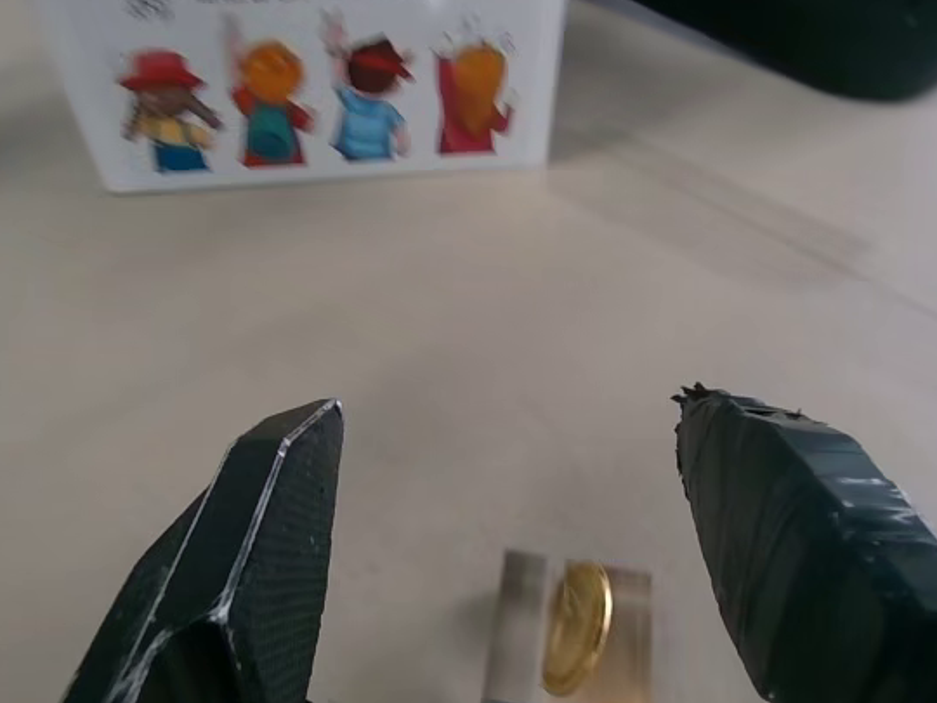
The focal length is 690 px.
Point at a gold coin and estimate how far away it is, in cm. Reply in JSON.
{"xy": [582, 599], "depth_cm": 12.5}
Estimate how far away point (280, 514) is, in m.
0.072
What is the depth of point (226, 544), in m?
0.065
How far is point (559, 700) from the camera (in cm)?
12.4
